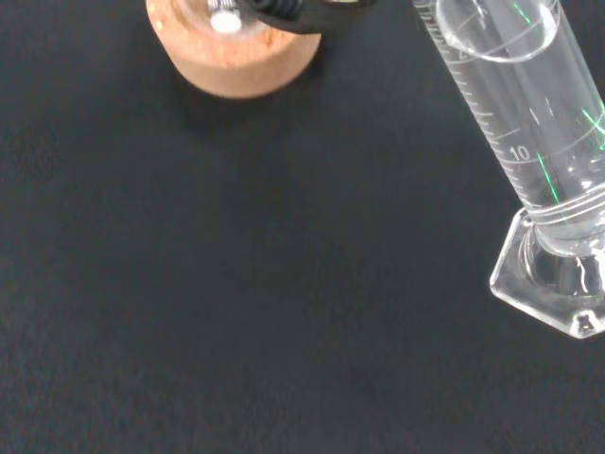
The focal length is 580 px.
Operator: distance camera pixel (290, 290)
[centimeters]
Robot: Maybe 25.8 cm.
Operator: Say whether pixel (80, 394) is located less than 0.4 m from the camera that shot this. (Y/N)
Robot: Y
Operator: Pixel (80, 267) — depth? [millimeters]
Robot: 267 mm, roughly.
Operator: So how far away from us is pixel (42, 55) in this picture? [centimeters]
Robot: Approximately 29.4 cm.
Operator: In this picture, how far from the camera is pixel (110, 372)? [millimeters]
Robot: Approximately 255 mm.
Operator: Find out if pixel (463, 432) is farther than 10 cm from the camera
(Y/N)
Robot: Y
